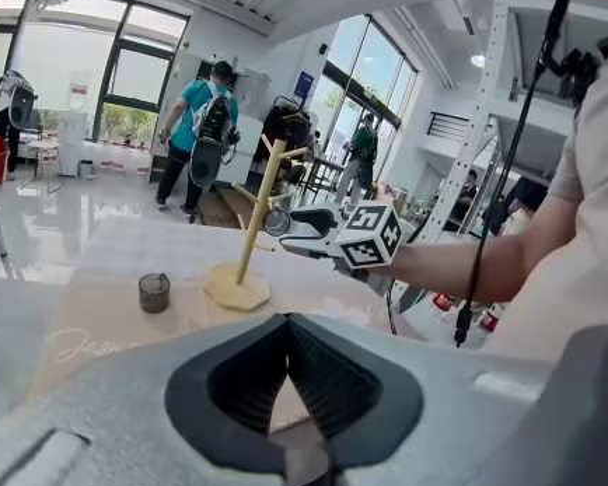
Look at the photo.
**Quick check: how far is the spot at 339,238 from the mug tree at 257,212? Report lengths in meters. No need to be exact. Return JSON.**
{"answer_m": 0.2}

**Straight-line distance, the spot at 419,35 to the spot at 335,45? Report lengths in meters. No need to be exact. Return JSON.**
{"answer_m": 2.1}

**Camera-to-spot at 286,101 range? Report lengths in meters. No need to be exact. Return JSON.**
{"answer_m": 3.0}

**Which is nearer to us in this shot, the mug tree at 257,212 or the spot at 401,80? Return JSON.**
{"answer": "mug tree at 257,212"}

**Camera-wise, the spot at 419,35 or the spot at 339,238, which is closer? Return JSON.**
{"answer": "spot at 339,238"}

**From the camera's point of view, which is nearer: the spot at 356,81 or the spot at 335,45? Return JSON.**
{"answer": "spot at 335,45"}

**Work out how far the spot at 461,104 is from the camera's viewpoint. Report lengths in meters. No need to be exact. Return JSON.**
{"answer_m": 4.2}

